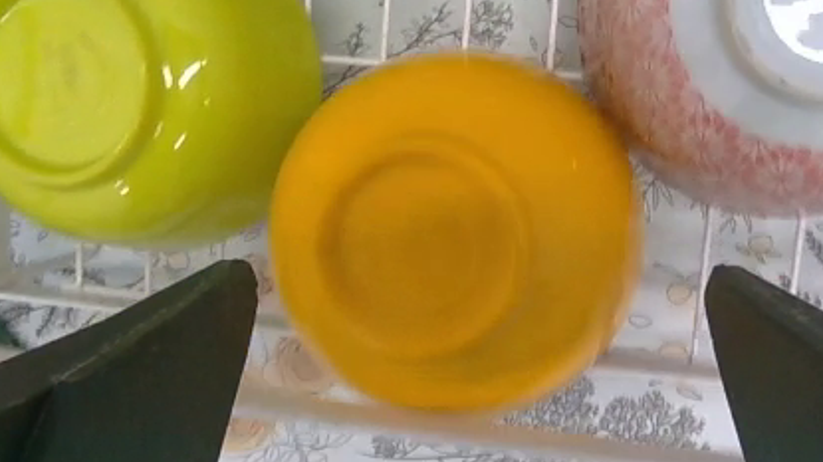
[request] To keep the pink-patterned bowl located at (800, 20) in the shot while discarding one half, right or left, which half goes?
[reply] Left
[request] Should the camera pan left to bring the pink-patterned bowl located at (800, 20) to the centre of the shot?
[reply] No
